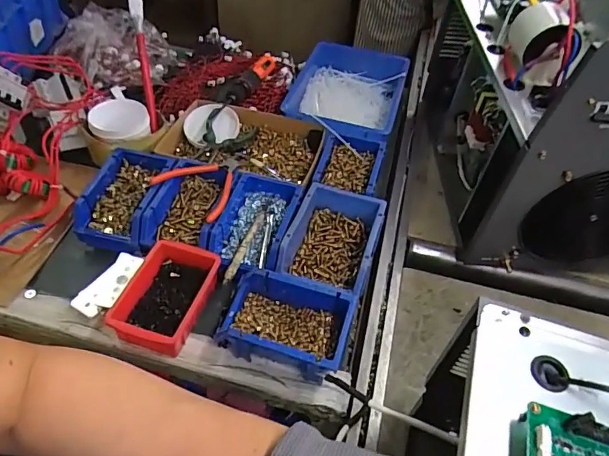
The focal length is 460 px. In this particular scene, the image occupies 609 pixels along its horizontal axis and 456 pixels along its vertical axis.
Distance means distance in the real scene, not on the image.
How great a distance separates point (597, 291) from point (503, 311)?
1.550 ft

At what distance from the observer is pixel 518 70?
637mm

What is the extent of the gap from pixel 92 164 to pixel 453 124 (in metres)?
0.692

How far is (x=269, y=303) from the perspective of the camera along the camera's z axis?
0.627 meters

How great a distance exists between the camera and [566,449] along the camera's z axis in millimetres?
309

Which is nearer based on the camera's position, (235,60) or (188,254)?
(188,254)

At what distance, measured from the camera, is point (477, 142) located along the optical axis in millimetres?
769

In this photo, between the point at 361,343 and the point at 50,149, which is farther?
the point at 50,149

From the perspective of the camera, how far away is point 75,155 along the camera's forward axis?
80.2 centimetres

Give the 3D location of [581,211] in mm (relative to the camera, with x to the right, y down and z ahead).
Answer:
(390, -24, 640)

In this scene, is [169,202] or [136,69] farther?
[136,69]

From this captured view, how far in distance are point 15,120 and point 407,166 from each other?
2.420 ft

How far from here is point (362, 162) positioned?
2.616 feet

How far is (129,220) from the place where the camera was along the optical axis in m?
0.681

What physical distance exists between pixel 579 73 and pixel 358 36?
104.6cm

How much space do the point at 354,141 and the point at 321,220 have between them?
0.178 m

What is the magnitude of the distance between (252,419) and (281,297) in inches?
13.76

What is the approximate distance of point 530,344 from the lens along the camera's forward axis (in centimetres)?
39.6

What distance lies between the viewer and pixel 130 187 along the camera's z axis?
2.360 feet

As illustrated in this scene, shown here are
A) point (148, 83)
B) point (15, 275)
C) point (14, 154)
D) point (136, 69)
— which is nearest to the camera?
point (15, 275)

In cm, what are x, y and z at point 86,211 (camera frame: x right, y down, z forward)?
(-31.8, -2.5, 66.3)

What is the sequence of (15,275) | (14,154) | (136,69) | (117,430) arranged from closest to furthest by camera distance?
(117,430) → (15,275) → (14,154) → (136,69)

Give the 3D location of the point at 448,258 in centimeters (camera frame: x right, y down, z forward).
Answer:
(24.9, 5.2, 78.7)
